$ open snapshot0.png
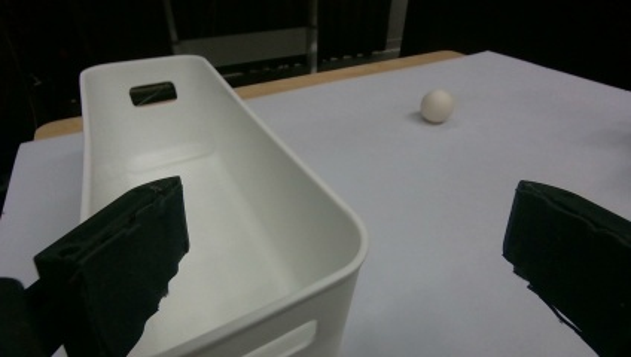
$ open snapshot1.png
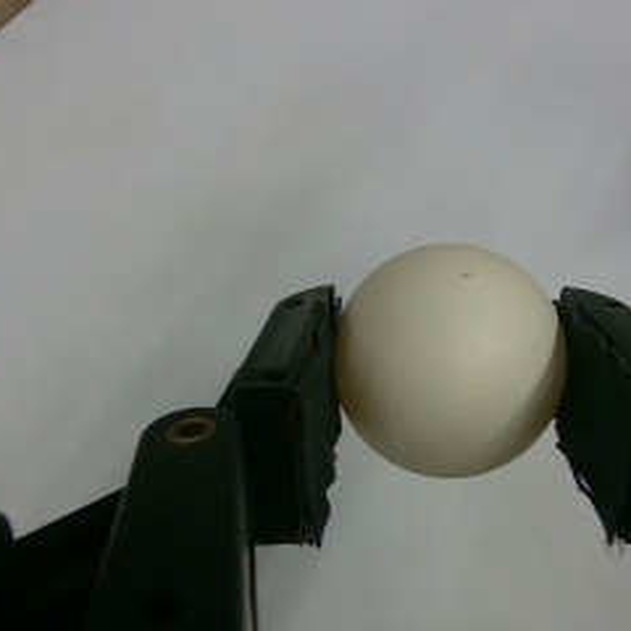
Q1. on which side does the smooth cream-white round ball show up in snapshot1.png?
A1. right

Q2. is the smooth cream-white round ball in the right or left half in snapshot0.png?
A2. right

